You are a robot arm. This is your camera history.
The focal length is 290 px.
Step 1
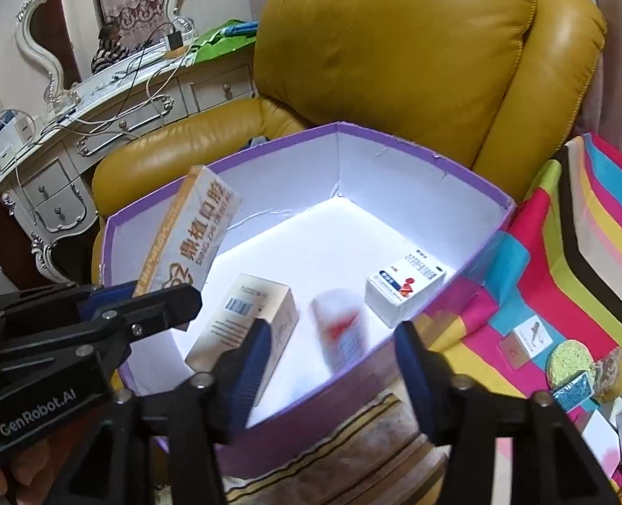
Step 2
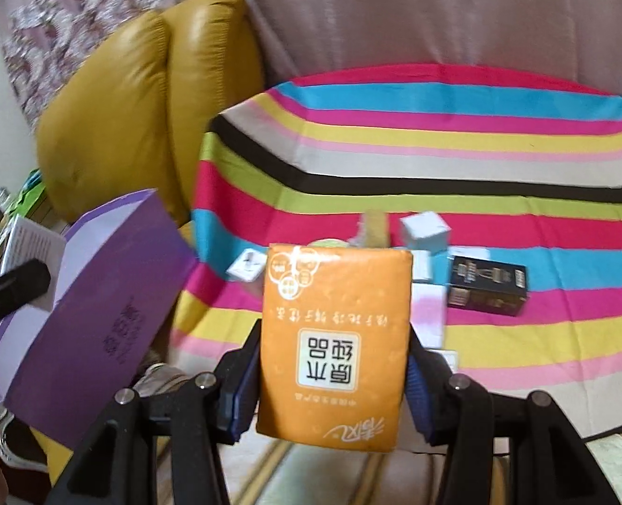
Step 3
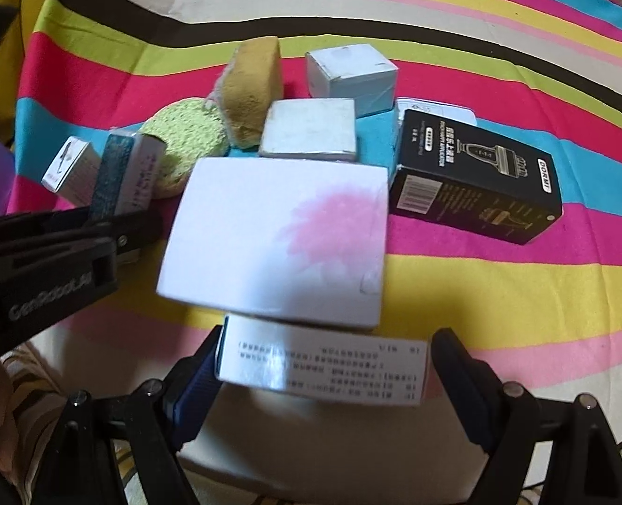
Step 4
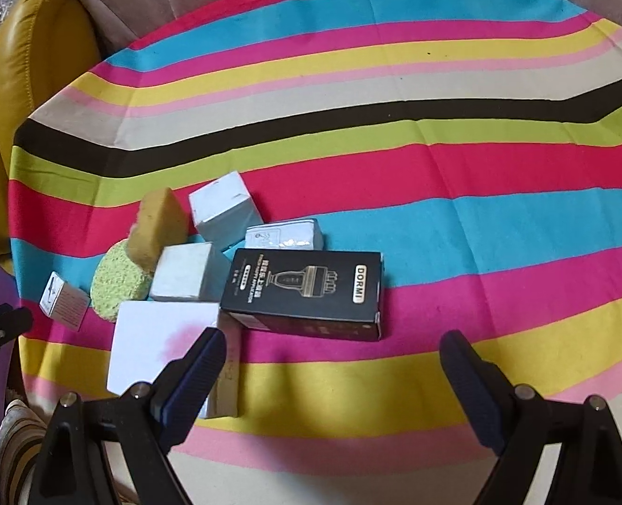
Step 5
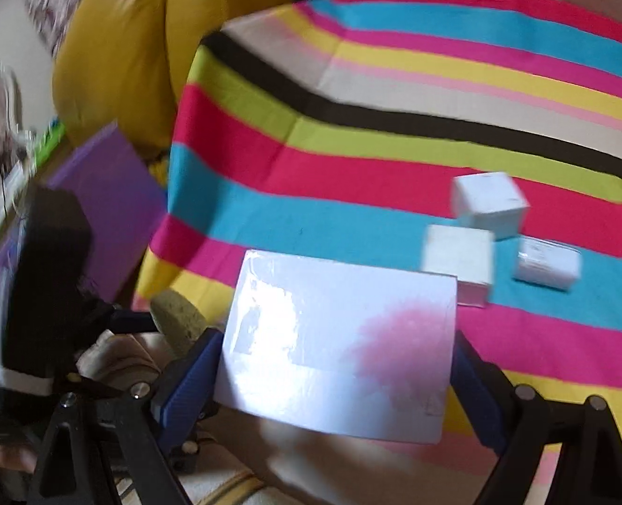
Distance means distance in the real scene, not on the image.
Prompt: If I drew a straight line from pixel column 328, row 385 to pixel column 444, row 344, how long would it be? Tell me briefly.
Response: approx 42 millimeters

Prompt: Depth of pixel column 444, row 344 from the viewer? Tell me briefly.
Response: Depth: 89 millimeters.

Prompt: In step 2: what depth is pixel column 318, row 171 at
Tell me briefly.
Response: Depth: 482 millimeters.

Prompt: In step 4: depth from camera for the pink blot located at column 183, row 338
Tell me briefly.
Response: I'd say 150 millimeters.

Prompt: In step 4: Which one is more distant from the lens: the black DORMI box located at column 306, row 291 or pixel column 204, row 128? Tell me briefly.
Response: Pixel column 204, row 128 is further away.

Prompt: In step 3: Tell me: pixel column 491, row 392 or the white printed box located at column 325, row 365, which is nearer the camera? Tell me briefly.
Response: Pixel column 491, row 392 is closer to the camera.

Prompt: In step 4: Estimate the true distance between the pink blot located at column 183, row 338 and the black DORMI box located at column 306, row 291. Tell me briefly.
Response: About 78 millimeters.

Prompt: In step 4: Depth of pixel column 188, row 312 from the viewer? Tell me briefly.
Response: Close to 158 millimeters.

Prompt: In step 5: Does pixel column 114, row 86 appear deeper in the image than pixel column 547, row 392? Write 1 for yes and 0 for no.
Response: 1

